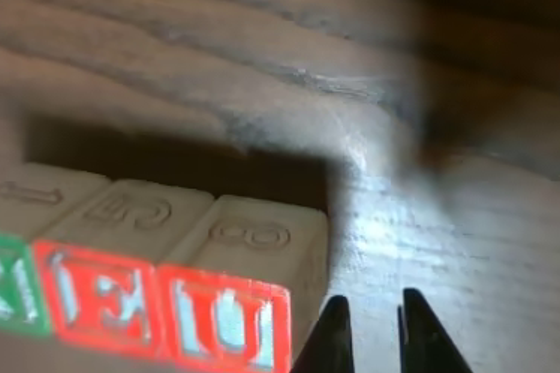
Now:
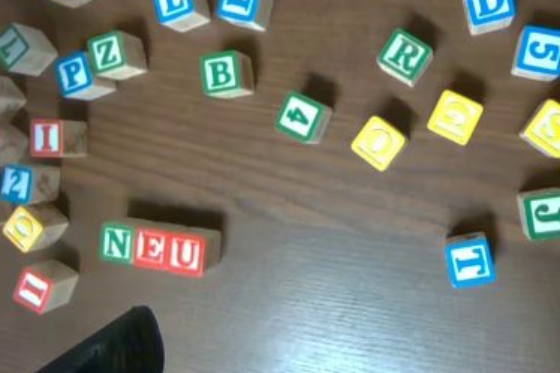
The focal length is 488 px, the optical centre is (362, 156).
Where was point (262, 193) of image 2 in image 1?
[313, 99]
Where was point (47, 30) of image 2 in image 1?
out of view
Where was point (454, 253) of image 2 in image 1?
out of view
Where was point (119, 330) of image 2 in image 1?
on the gripper
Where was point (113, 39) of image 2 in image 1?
out of view
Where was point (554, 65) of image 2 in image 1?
out of view
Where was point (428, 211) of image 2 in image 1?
out of view
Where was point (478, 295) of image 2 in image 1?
out of view
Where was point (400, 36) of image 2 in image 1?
out of view
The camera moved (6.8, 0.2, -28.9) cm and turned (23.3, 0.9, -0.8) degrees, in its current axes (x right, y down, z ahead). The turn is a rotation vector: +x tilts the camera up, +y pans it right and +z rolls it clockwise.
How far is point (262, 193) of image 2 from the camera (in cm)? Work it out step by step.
Same point in image 1: (313, 99)
Lens distortion: small
Without the rotation = (313, 99) rotated by (-23.3, -0.9, 0.8) degrees = (303, 301)
Shift in y = 301 - 193 = 108 px
Pixels from centre = 301 - 156 = 145 px
Depth = (focal length * move down - pixels from centre * move ahead) / shift = (488 * 0.2 - 145 * (-28.9)) / 108 = (97.6 - (-4190.5)) / 108 = 4288.1 / 108 = 39.7 cm
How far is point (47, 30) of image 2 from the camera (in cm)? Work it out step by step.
Same point in image 1: out of view, so can't triangulate
Estimated depth ≈ 43.1 cm
